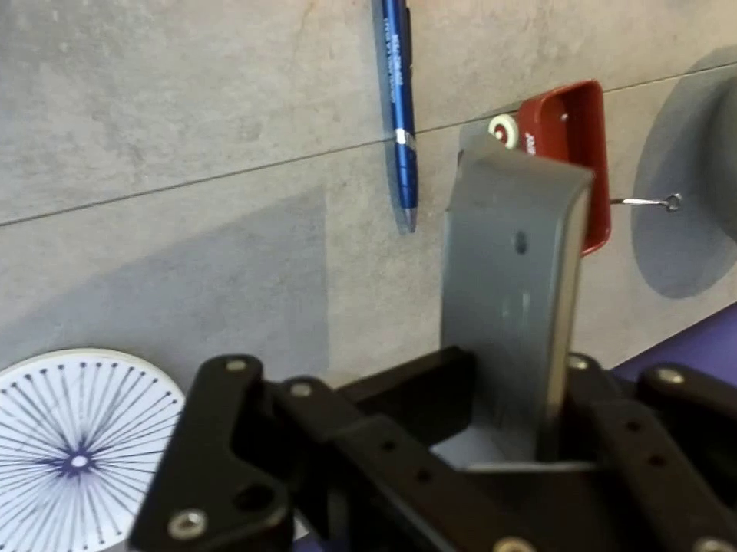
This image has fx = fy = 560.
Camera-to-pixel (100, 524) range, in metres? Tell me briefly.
Somewhere near 0.264 m.
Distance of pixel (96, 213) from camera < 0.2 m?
Nope.
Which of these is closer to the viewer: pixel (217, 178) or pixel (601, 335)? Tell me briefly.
The closer one is pixel (217, 178).
